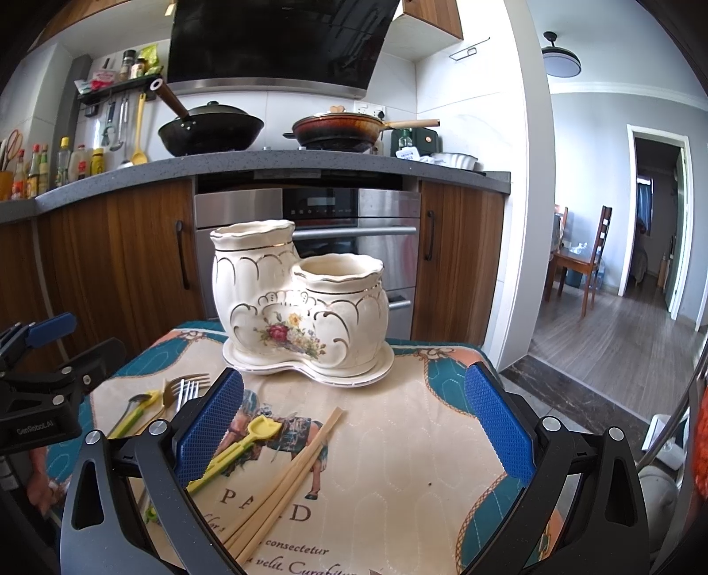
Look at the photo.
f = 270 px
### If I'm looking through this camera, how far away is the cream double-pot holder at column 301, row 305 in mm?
222

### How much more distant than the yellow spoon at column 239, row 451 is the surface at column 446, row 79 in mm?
802

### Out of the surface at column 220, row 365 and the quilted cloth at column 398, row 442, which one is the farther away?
surface at column 220, row 365

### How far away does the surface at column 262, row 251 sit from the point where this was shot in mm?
219

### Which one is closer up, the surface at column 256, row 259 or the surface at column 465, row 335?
surface at column 256, row 259

